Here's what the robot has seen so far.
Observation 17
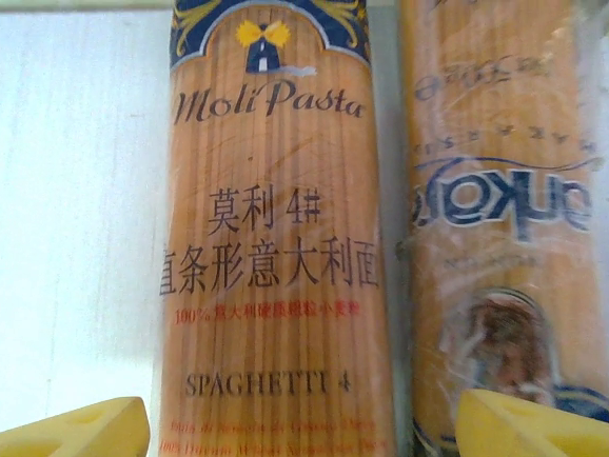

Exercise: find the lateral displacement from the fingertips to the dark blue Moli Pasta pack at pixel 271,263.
0.9 centimeters to the left.
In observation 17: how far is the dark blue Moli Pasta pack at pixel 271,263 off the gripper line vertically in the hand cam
Just 1.8 centimeters up.
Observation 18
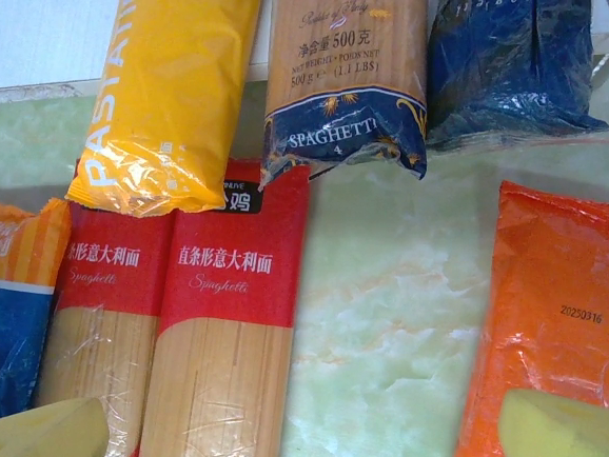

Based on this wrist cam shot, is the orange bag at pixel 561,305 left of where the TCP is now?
No
